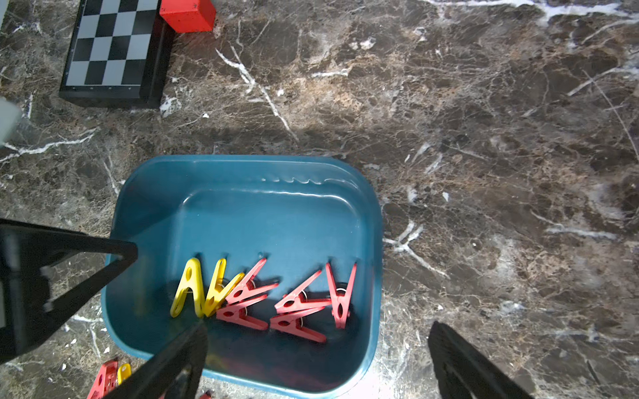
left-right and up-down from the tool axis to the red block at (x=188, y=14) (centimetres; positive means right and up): [-16.1, 16.2]
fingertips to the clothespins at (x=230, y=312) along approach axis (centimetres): 10.1
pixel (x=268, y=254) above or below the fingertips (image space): above
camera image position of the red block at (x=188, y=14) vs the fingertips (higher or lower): higher
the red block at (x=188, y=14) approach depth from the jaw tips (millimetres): 284
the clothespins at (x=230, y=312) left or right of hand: left
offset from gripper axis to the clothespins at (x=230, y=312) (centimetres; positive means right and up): [-9.1, -11.3]
